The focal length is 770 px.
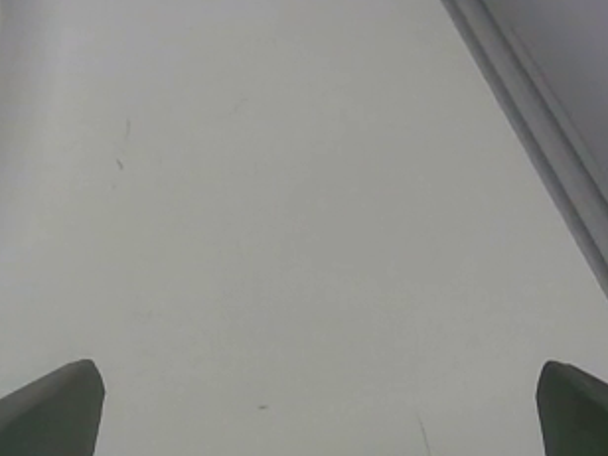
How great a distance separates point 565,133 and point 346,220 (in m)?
0.194

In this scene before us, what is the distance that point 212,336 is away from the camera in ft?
1.626

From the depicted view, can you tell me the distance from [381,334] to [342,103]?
229 millimetres

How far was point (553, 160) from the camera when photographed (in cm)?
58.4

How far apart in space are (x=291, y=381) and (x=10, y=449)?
36.9 cm

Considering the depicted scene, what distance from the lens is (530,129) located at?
61.1cm

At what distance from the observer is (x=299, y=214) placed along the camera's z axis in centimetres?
56.1

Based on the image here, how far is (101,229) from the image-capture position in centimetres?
57.0

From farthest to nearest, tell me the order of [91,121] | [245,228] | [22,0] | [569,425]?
[22,0]
[91,121]
[245,228]
[569,425]

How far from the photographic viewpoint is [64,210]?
588mm

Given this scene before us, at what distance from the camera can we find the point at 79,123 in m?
0.653

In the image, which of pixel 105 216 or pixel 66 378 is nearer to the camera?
pixel 66 378

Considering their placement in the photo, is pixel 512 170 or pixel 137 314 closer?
pixel 137 314

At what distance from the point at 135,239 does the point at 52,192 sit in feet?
0.298

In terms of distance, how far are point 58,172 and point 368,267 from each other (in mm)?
265

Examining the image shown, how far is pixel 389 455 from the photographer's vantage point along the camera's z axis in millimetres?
429

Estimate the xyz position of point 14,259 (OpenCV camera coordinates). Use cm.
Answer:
(-20.7, 2.3, 55.9)

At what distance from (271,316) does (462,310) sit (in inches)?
4.89

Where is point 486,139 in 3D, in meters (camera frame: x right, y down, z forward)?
(0.143, -0.069, 0.594)

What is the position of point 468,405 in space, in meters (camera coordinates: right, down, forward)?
(0.099, 0.105, 0.445)

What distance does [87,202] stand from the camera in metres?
0.590

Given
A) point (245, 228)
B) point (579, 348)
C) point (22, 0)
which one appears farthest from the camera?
point (22, 0)

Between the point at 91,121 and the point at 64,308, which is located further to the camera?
the point at 91,121
